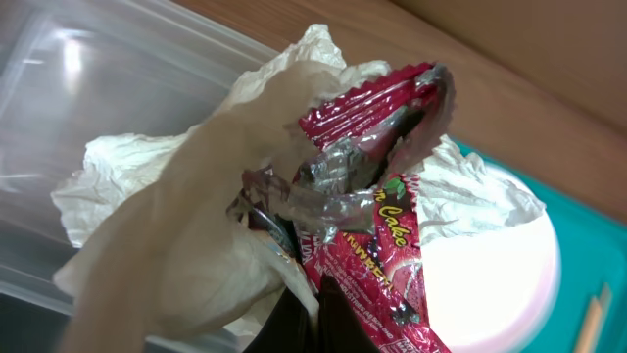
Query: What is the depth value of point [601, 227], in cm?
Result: 33 cm
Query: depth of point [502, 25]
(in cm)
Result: 28 cm
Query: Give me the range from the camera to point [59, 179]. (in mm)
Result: 269 mm
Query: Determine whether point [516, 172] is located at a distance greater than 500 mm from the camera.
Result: No
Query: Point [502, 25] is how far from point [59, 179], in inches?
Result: 16 in
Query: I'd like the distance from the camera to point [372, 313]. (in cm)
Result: 9 cm
